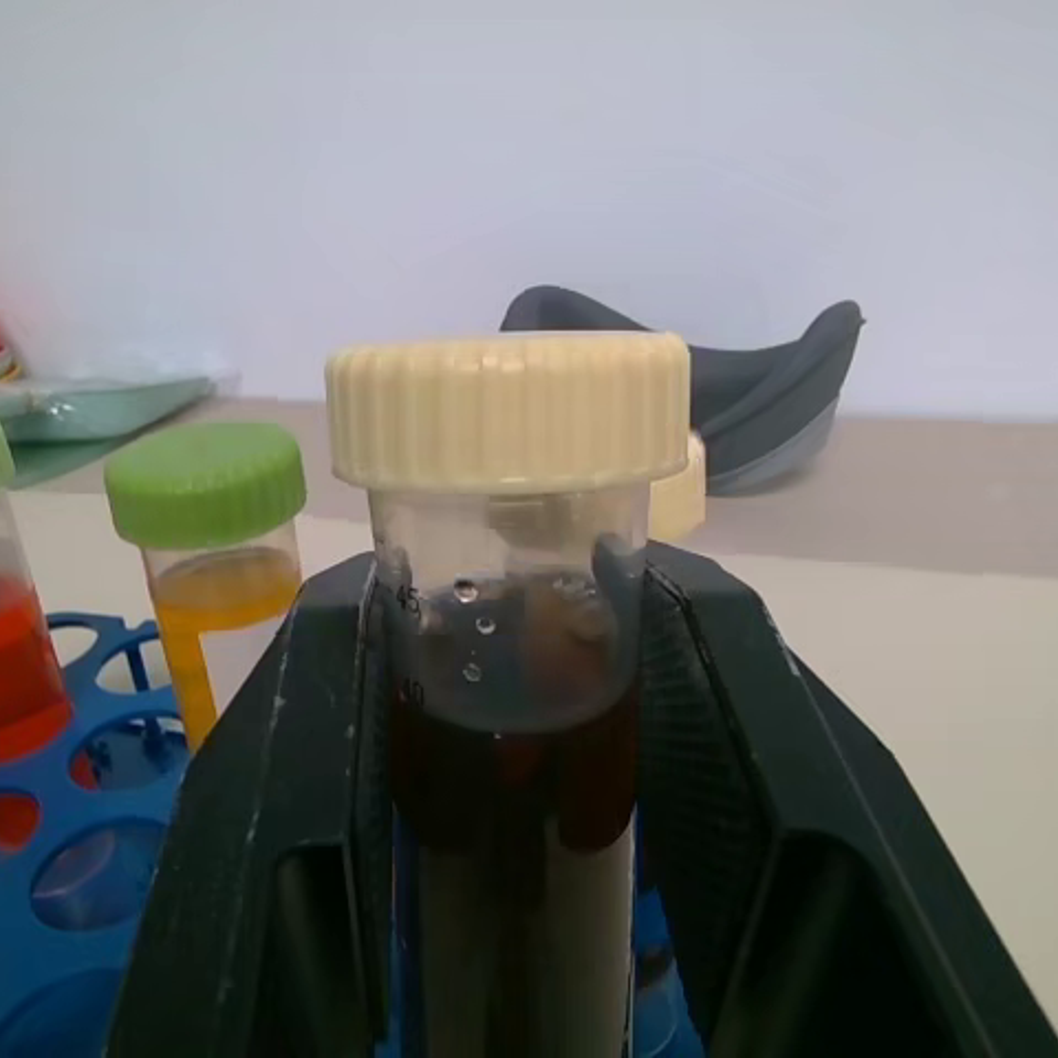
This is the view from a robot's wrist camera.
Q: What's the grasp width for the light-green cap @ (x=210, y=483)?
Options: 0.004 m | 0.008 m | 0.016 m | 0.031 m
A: 0.031 m
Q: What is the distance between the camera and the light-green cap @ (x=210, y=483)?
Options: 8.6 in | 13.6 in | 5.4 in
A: 5.4 in
